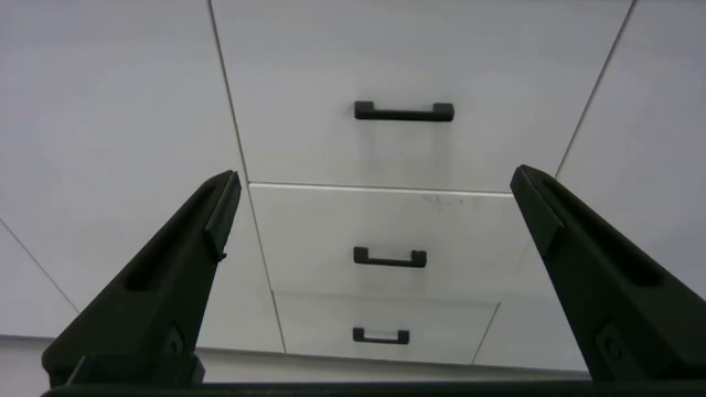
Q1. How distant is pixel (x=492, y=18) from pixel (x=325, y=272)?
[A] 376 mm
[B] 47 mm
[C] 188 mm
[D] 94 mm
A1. [A]

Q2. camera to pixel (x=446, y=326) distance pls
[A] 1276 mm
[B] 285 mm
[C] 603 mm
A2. [C]

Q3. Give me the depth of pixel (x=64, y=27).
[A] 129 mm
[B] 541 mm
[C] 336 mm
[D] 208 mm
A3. [C]

